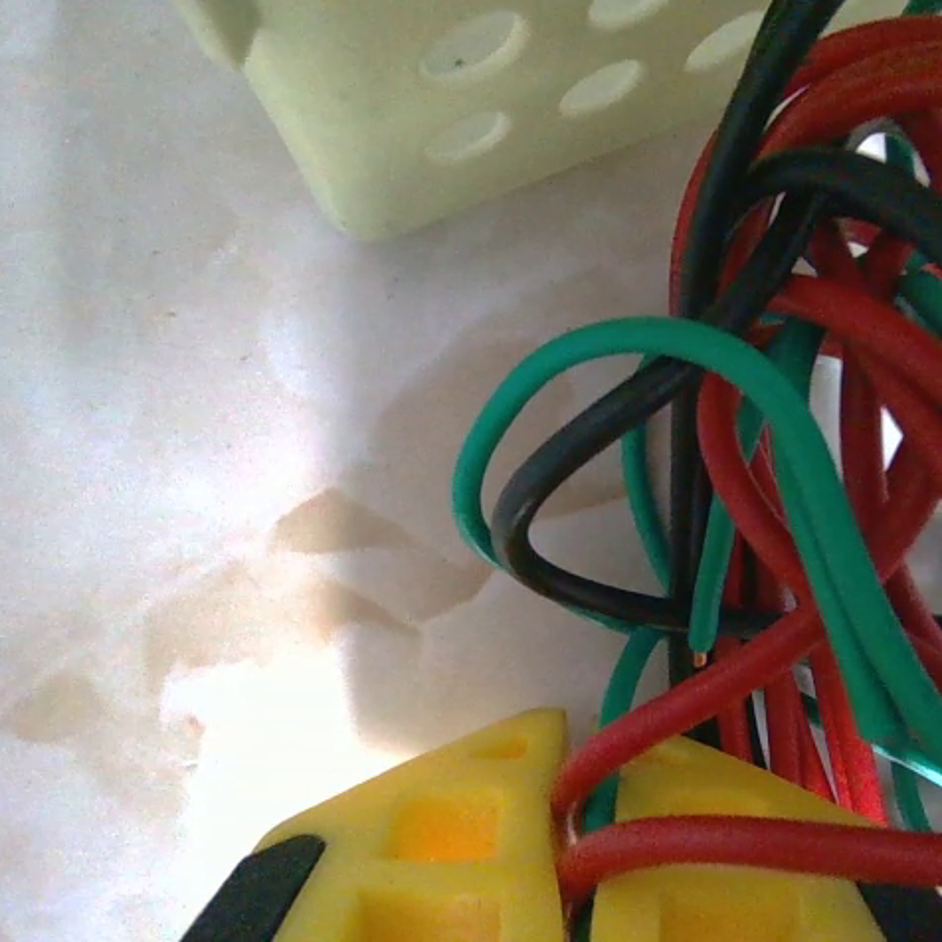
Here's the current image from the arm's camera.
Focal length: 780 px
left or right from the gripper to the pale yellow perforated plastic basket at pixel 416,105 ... Left.
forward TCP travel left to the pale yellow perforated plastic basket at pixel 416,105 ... 0.5 centimeters.
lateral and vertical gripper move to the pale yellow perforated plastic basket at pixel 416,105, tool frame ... Left 1.4 centimeters, up 7.1 centimeters.
